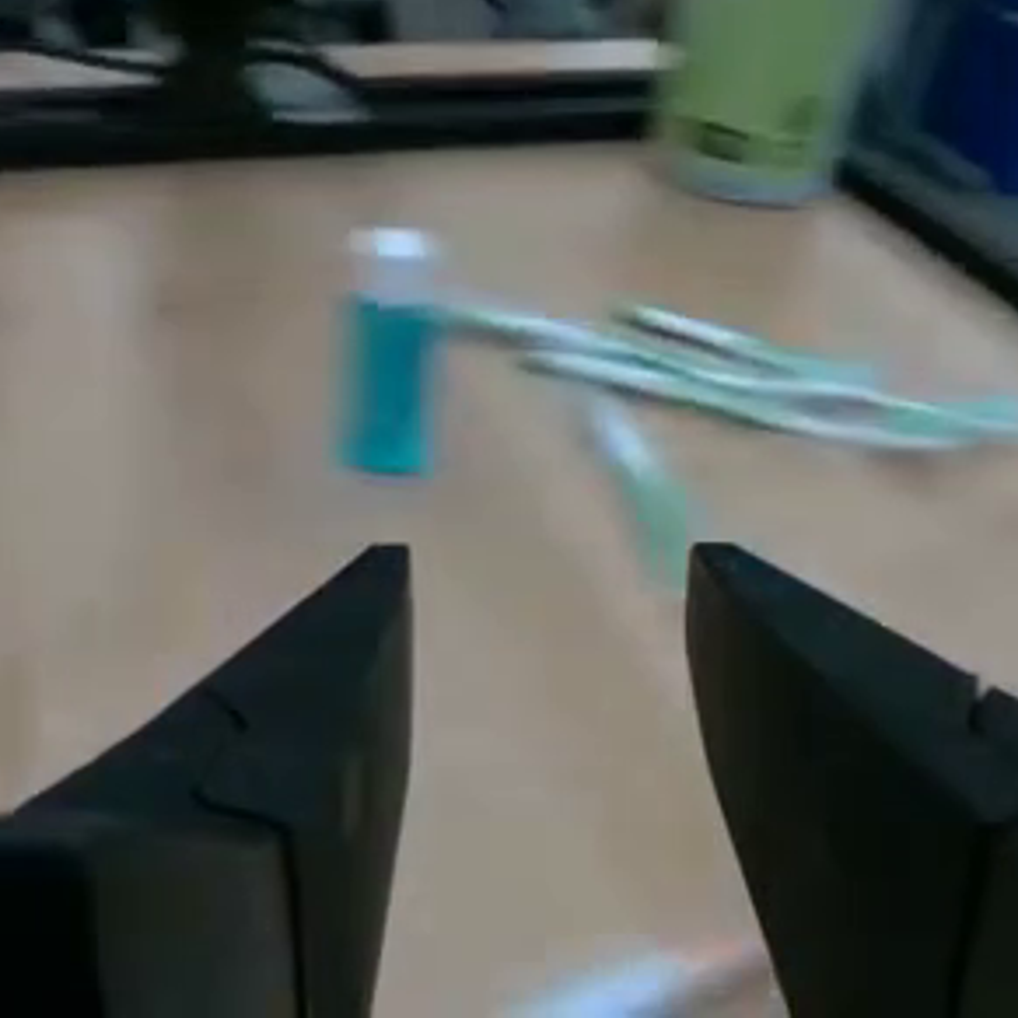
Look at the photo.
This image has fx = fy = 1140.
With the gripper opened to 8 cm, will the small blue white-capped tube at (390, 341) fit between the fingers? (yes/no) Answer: Yes
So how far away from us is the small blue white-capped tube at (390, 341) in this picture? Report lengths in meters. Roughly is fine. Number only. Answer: 0.40
